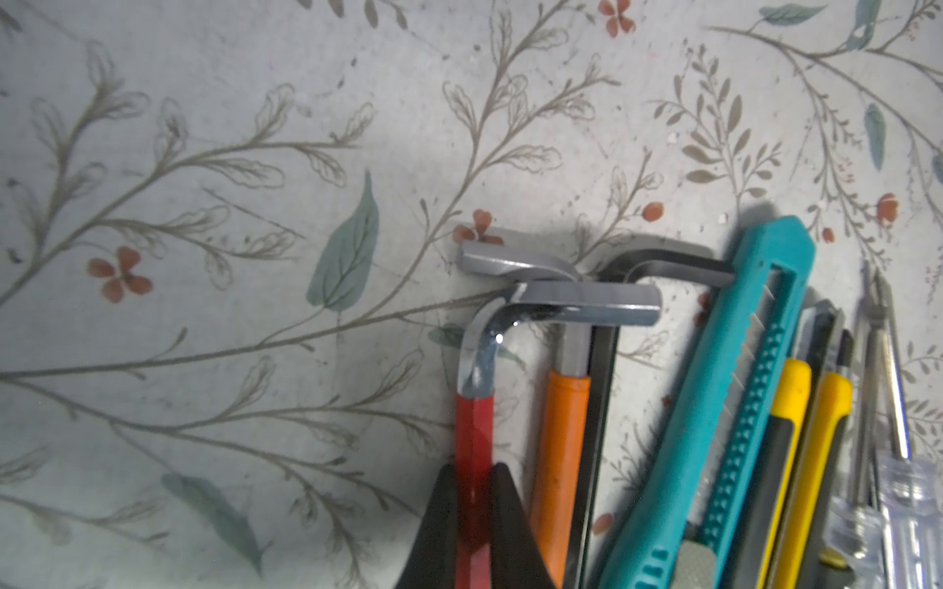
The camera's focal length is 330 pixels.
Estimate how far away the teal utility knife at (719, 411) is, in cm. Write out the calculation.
Actual span: about 2.9 cm
Opposite edges: (678, 394), (763, 430)
Apparent span = sqrt((763 - 678)^2 + (430 - 394)^2) = 92 px
Depth = focal length * actual span / apparent span = 330 * 2.9 / 92 = 10.4 cm
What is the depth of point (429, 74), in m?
0.089
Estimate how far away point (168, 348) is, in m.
0.081
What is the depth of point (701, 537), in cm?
10.7
